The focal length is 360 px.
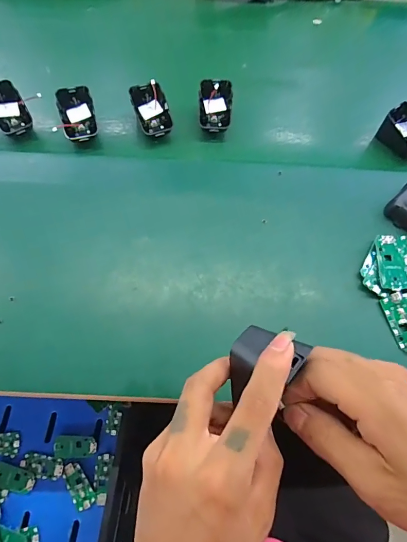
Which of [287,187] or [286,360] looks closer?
[286,360]

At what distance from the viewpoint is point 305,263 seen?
0.418 m

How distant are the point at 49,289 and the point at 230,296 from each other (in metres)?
0.199

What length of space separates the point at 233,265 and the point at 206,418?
0.768ft

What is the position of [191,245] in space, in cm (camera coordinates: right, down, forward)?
(-1.5, -2.8, 41.6)

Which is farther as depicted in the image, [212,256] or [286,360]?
[212,256]

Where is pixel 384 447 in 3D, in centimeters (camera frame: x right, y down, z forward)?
(9.0, 8.9, 17.6)

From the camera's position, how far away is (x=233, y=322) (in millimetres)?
378

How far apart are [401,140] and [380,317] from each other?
0.250m

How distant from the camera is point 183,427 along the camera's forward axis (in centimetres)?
18.7

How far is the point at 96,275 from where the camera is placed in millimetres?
394

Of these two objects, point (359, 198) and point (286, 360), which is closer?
point (286, 360)

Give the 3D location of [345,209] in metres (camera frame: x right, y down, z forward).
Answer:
(0.174, -0.074, 0.449)

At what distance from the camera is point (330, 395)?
198 millimetres

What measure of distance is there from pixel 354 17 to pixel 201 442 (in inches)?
32.15

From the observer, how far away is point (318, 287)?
405 mm

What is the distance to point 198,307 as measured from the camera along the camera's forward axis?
383mm

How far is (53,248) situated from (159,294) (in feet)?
0.444

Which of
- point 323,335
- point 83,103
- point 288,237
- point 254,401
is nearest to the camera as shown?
point 254,401

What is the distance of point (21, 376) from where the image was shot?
13.36 inches

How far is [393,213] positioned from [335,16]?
1.530 ft

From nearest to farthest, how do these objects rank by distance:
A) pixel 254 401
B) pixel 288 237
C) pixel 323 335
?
pixel 254 401 < pixel 323 335 < pixel 288 237

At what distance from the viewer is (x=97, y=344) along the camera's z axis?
36.0 cm
